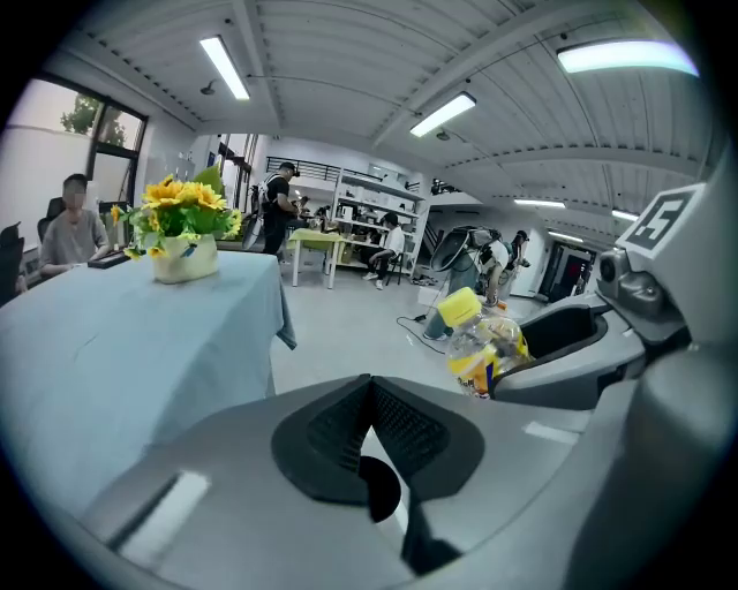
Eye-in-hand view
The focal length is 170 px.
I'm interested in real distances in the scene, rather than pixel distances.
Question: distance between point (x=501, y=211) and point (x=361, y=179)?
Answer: about 461.6 centimeters

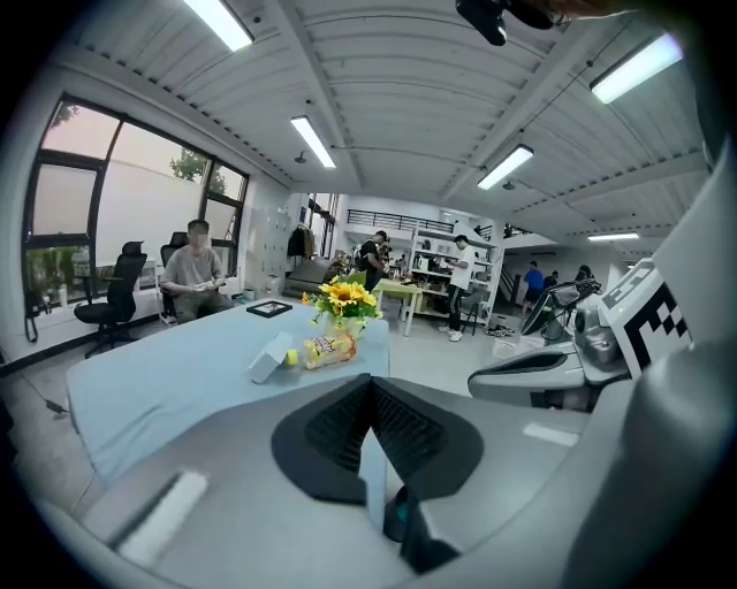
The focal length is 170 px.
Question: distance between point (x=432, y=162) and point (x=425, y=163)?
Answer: about 12.8 centimeters

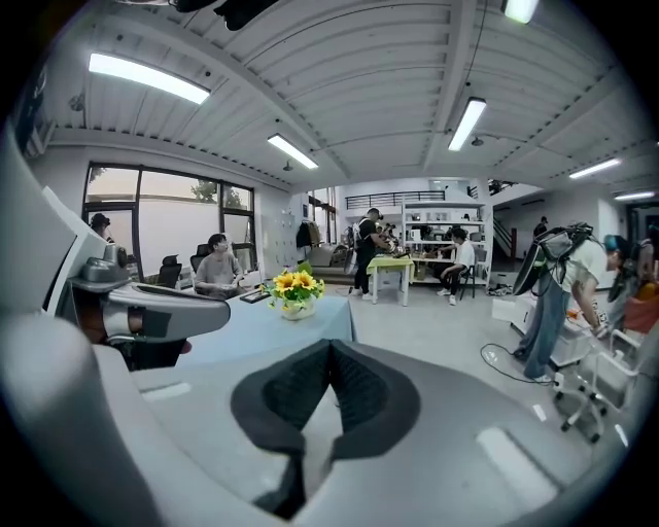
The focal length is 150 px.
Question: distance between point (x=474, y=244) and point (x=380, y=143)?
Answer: about 274.5 centimeters

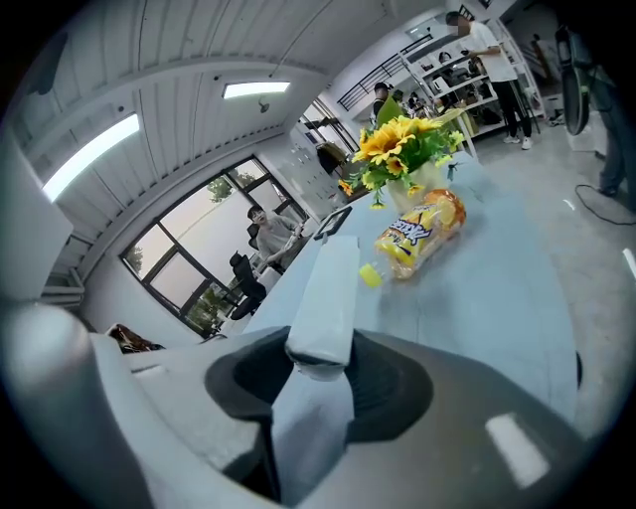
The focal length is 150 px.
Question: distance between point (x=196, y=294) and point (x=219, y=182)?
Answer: about 232.2 centimeters

